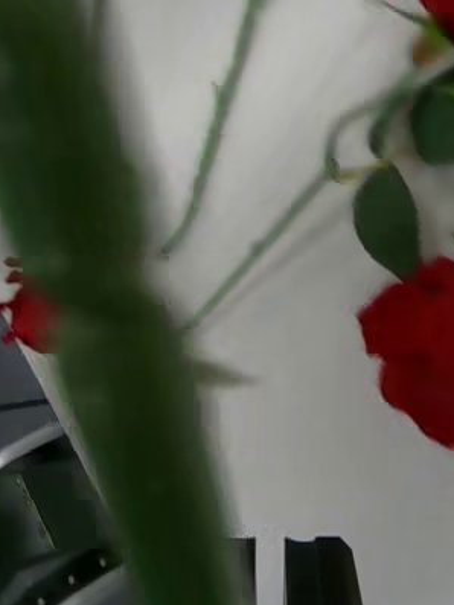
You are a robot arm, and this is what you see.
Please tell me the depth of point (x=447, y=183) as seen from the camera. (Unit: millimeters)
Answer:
258 mm
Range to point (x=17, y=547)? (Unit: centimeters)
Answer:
59.0 cm
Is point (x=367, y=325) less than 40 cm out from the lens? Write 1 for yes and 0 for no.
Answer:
1
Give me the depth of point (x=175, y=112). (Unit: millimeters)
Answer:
358 mm
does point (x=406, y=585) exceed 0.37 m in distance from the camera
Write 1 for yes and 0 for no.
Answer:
0
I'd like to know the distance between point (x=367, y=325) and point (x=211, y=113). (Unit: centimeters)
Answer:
17.4 cm
